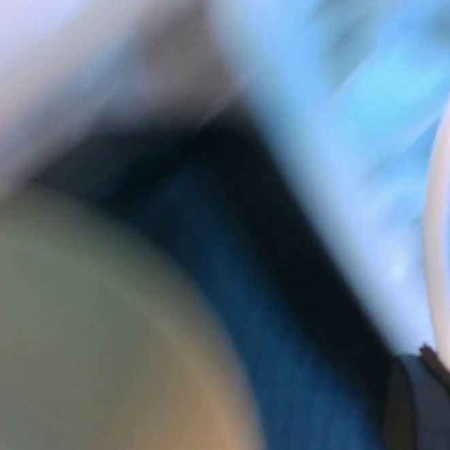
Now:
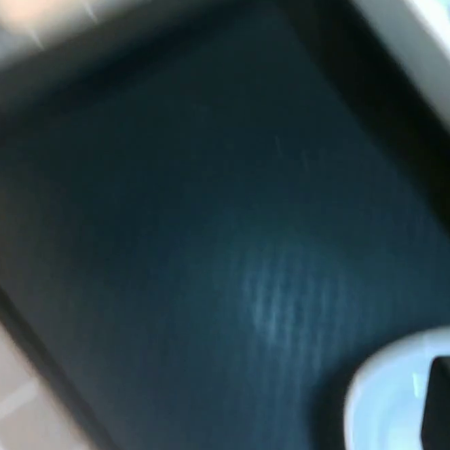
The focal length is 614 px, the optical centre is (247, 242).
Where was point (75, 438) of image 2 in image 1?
out of view
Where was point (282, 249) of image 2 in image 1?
out of view
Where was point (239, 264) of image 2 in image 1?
out of view
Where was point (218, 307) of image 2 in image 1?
out of view
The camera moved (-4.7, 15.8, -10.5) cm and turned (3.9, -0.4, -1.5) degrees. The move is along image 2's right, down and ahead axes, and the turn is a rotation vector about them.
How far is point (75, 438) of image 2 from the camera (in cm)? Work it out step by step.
Same point in image 1: out of view, so can't triangulate
Depth ≈ 35.3 cm
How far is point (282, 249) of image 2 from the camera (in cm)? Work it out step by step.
Same point in image 1: out of view, so can't triangulate
Depth ≈ 39.3 cm
